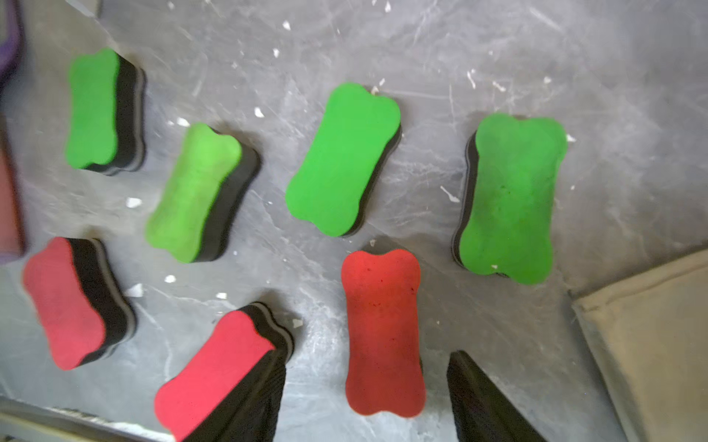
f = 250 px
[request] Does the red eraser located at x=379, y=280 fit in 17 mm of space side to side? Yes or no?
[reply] no
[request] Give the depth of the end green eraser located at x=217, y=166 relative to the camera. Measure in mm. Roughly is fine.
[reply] 135 mm
